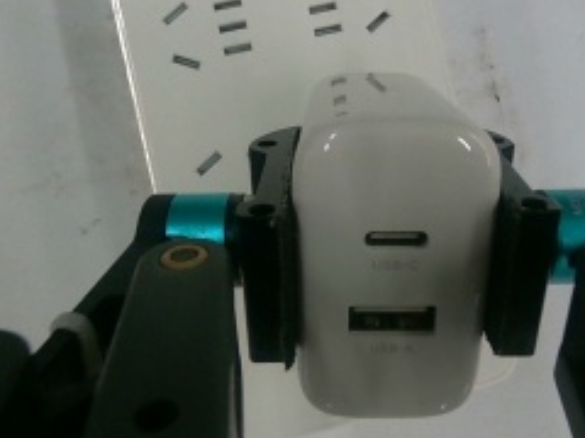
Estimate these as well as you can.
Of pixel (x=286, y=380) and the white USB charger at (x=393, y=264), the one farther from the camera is pixel (x=286, y=380).
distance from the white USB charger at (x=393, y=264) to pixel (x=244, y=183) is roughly 6.8 cm
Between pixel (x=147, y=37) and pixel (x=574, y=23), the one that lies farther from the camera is pixel (x=574, y=23).
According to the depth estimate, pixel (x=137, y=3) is 14.5 cm from the camera.
